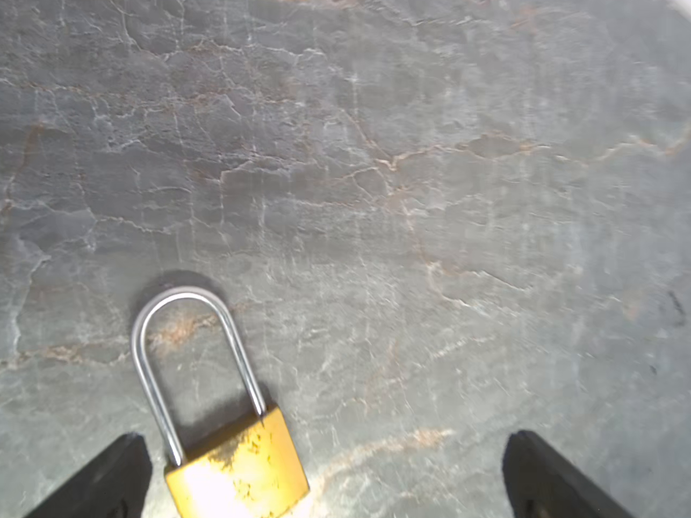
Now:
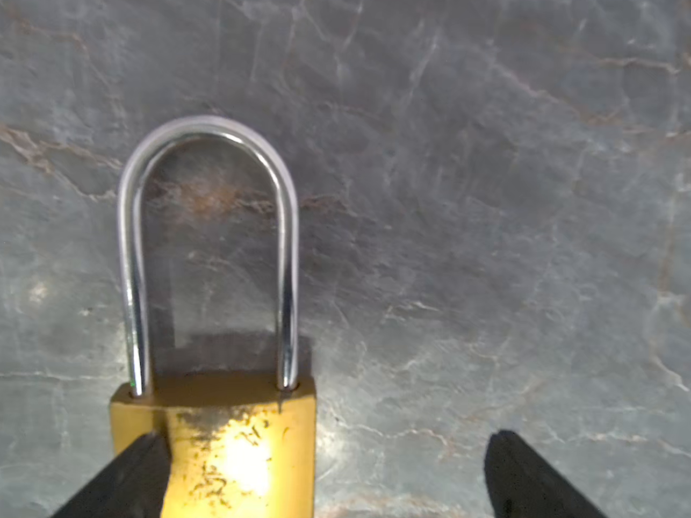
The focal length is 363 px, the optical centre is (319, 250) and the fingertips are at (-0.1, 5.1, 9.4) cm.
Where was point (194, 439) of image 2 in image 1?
[222, 468]
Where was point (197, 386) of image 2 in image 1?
[210, 439]
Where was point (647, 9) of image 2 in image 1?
[351, 150]
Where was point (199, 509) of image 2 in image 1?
[241, 512]
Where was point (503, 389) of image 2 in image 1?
[379, 354]
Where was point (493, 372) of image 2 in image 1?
[369, 347]
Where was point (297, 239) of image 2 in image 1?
[235, 329]
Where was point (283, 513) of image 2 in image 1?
[290, 487]
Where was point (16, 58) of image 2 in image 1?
[47, 309]
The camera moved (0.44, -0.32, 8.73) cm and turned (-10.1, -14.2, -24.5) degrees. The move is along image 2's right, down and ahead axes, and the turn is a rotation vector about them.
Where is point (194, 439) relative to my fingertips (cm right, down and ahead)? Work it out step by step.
Same point in image 1: (222, 468)
Lens distortion: small, but non-square pixels can throw off triangulation
Depth by eye ≈ 9.9 cm
Right of the camera ≈ -3.4 cm
Down from the camera ≈ 4.8 cm
Offset = (right, down, depth) - fingertips = (-3.4, 4.8, 9.9) - (-0.1, 5.1, 9.4) = (-3.3, -0.3, 0.5) cm
Between the fingers? maybe
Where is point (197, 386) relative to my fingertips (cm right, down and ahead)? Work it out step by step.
Same point in image 1: (210, 439)
Lens distortion: small, but non-square pixels can throw off triangulation
Depth by eye ≈ 10.6 cm
Right of the camera ≈ -3.6 cm
Down from the camera ≈ 3.7 cm
Offset = (right, down, depth) - fingertips = (-3.6, 3.7, 10.6) - (-0.1, 5.1, 9.4) = (-3.5, -1.4, 1.2) cm
Between the fingers? no
